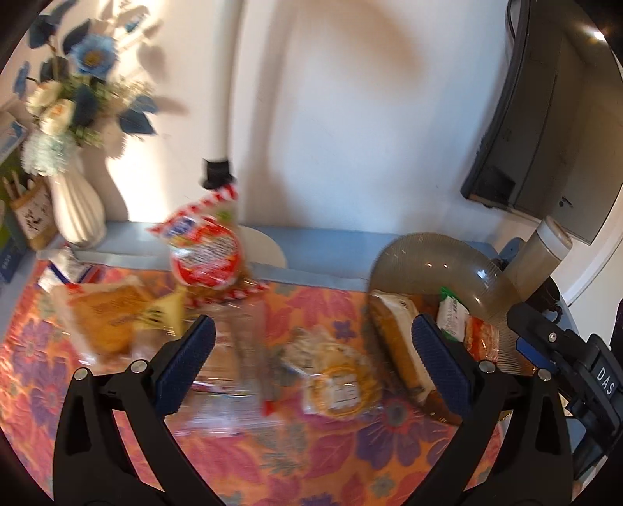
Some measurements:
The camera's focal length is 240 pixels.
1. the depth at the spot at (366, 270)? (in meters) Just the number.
0.366
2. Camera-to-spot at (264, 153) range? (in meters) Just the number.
0.296
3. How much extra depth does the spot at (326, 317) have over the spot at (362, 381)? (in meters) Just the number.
0.089
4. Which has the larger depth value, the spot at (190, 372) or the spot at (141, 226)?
spot at (141, 226)
